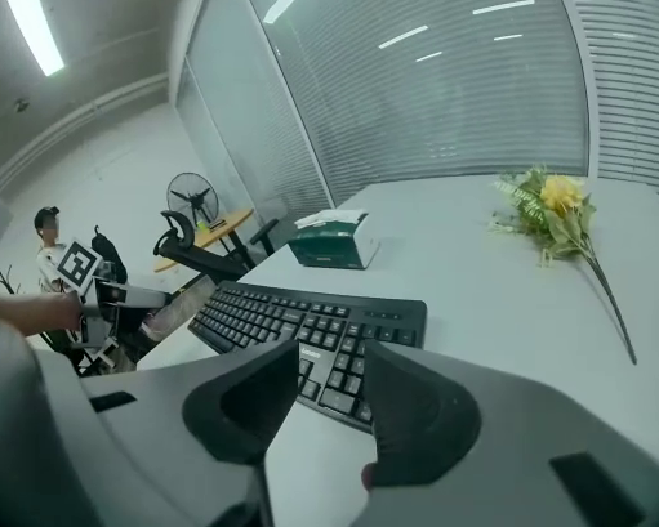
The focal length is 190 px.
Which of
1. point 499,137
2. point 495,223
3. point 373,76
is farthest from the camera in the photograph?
point 373,76

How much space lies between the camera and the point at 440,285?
0.246m

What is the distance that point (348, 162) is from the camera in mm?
805

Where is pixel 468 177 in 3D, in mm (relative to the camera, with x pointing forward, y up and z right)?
(481, 254, 425)

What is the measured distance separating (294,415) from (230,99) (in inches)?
65.23

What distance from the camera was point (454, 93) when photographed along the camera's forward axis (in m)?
0.377

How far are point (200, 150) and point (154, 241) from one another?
4.452 ft

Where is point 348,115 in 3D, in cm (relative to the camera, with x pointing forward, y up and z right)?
(64.5, 58.7, 7.7)

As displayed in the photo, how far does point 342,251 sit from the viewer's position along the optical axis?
32.8 centimetres

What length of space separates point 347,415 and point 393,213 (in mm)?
447

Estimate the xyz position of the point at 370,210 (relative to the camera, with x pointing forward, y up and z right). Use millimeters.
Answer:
(540, 152, 120)

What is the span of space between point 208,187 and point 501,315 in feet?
8.669

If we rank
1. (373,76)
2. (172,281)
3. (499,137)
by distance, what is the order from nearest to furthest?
(499,137) → (373,76) → (172,281)

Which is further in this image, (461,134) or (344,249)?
(461,134)

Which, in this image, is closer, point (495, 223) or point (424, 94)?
point (495, 223)

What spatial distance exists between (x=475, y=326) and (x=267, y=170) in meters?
1.426

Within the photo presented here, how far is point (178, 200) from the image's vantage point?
1955 millimetres

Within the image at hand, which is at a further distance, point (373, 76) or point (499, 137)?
point (373, 76)

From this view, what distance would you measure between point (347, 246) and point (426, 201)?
0.965 ft

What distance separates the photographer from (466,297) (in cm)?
21.4

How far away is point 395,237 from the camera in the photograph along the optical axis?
15.02 inches

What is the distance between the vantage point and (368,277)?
31.7 centimetres

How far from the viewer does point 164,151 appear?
1.820 meters
